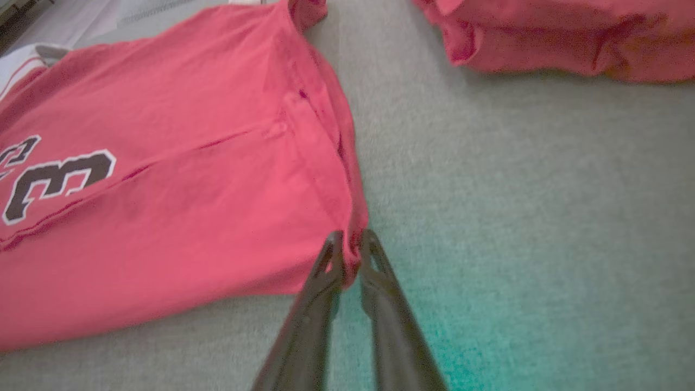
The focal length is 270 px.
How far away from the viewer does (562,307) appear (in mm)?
97

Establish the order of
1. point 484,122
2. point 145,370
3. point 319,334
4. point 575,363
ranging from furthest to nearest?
point 484,122
point 145,370
point 575,363
point 319,334

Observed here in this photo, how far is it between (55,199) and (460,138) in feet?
0.746

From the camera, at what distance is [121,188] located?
5.38 inches

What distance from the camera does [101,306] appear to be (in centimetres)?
11.4

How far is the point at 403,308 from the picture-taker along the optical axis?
0.069m

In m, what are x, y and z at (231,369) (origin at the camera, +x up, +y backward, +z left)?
(-0.062, -0.107, 0.047)

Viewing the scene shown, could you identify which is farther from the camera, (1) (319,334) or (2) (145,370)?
(2) (145,370)

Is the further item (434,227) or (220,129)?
(220,129)

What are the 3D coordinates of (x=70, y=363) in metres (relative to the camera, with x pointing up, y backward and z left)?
(-0.068, -0.117, 0.129)

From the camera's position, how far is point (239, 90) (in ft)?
0.526

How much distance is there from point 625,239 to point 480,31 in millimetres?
109

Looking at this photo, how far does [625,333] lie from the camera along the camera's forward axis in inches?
3.59

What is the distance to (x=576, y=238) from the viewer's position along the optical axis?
0.106 metres

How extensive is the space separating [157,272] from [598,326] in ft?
0.589

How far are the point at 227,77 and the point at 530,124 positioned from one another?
0.176 metres

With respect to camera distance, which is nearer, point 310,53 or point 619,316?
point 619,316

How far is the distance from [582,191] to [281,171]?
5.33 inches

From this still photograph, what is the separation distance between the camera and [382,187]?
126 millimetres

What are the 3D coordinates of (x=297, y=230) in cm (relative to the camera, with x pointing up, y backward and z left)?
(-0.6, -11.6, 2.2)

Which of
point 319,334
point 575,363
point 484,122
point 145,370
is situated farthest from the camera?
point 484,122

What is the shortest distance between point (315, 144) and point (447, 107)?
73mm

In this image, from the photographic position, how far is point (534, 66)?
13.3 centimetres
